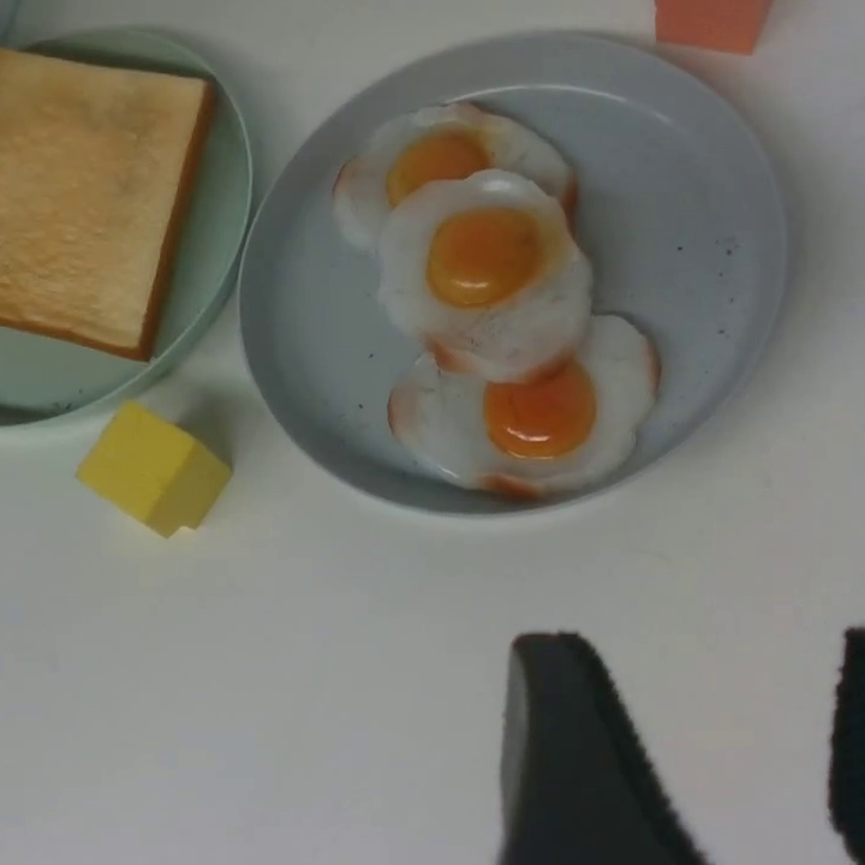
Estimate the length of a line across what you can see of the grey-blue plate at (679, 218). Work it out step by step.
Real size ≈ 18.7 cm
Edges: (249, 362), (778, 186)
Size in the image = √((778 − 249)² + (362 − 186)²) = 558 px
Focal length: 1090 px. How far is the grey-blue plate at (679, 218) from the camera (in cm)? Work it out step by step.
Depth = focal length × real size / size in the image = 1090 × 18.7 / 558 = 36.5 cm
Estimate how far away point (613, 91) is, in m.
0.40
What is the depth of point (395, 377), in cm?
39.4
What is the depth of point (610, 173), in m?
0.39
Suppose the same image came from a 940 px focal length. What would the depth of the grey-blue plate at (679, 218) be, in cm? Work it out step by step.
Depth = focal length × real size / size in the image = 940 × 18.7 / 558 = 31.5 cm
